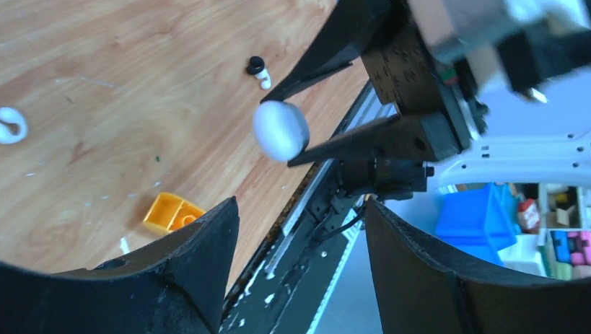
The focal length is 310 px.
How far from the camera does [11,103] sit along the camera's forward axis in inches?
9.74

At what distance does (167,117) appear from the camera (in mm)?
330

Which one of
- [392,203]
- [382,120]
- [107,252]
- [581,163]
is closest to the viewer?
[382,120]

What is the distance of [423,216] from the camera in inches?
27.10

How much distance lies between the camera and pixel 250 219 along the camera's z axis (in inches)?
14.96

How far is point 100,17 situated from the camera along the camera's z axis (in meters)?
0.300

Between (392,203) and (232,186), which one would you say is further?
(392,203)

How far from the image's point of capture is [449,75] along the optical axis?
13.0 centimetres

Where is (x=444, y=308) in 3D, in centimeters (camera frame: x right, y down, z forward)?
(3.3, 3.1, 6.8)

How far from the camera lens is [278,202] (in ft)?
1.357

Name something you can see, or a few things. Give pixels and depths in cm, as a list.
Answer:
- case [280,130]: 19.4 cm

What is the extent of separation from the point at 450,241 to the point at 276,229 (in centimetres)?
47.7

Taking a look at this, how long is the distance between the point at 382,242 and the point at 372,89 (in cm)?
55.9

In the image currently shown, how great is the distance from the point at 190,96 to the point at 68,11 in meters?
0.125

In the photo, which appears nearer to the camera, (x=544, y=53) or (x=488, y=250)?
(x=544, y=53)

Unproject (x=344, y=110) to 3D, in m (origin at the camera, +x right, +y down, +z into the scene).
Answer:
(0.086, -0.099, 0.546)

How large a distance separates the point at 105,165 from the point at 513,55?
1.007ft

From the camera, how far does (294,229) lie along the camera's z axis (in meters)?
0.427
